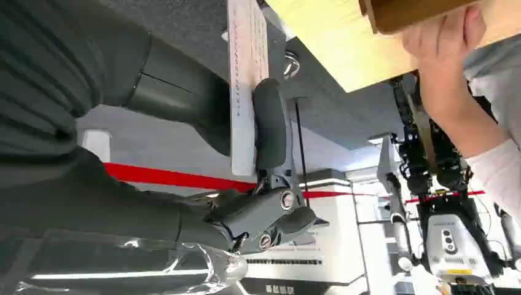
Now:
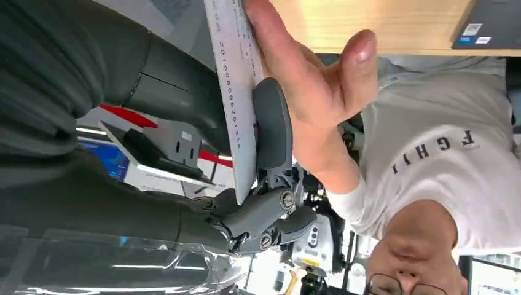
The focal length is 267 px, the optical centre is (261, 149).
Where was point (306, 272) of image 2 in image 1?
[458, 285]
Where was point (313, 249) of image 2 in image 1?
[454, 255]
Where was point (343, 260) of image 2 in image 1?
[499, 258]
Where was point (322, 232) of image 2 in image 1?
[457, 233]
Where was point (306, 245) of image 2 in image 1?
[443, 253]
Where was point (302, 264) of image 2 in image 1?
[449, 276]
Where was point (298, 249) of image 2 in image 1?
[436, 259]
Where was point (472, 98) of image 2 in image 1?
out of view
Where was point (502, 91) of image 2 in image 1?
out of view
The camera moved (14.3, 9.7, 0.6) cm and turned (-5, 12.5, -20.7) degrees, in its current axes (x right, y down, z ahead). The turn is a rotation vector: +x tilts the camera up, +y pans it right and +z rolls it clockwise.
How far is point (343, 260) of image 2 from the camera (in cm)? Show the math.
Match in image 1: (499, 258)
Lens distortion: small
With the camera's turn undone = (499, 258) rotated by (5, -12.5, 20.7) degrees = (366, 274)
Shift in x = 366 - 343 = 23 px
Pixels from centre = 366 - 261 = 105 px
Depth = (focal length * move right - pixels from centre * move ahead) / shift = (267 * 14.3 - 105 * 0.6) / 23 = (3818.1 - 63) / 23 = 3755.1 / 23 = 163.3 cm
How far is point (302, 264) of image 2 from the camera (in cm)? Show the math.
Match in image 1: (449, 276)
Lens distortion: small
With the camera's turn undone = (449, 276) rotated by (5, -12.5, 20.7) degrees = (325, 278)
Shift in x = 325 - 302 = 23 px
Pixels from centre = 325 - 261 = 64 px
Depth = (focal length * move right - pixels from centre * move ahead) / shift = (267 * 14.3 - 64 * 0.6) / 23 = (3818.1 - 38.4) / 23 = 3779.7 / 23 = 164.3 cm
